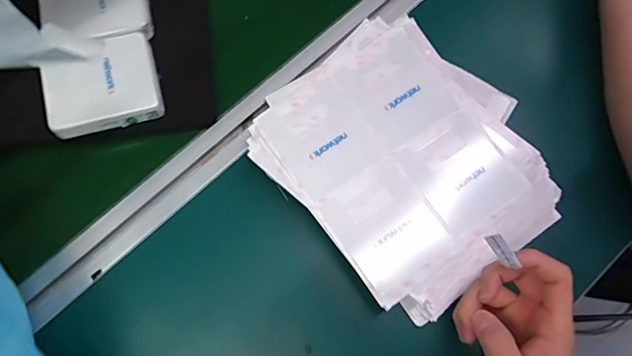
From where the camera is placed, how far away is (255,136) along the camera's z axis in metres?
0.392

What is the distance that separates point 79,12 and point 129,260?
237 mm

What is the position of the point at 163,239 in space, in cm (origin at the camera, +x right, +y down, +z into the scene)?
(-14.7, 6.0, 43.9)

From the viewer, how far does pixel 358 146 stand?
391 mm

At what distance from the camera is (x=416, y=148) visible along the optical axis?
1.284 ft

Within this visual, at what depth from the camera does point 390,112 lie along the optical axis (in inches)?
15.74

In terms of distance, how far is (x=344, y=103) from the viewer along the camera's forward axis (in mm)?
400

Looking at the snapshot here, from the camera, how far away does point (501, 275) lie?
13.01 inches

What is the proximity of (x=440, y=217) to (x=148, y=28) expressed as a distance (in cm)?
32.2

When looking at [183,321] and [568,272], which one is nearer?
[568,272]

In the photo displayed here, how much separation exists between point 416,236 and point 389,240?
22 mm

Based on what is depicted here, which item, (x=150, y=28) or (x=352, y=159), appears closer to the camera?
(x=352, y=159)

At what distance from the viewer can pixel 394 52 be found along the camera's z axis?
0.414 meters

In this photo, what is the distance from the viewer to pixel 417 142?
0.393m

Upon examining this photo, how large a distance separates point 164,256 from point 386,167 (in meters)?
0.229

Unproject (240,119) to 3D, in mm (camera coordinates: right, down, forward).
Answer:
(-71, -54, 435)

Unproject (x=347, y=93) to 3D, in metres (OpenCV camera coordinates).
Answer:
(0.028, -0.073, 0.403)

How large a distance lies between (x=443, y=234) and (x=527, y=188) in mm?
83

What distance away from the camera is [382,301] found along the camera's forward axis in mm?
352

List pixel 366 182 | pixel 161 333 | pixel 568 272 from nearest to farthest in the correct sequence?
pixel 568 272 < pixel 366 182 < pixel 161 333

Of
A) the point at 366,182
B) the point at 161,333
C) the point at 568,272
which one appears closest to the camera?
the point at 568,272

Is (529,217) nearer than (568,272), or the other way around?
(568,272)

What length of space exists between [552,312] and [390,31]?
0.269 meters
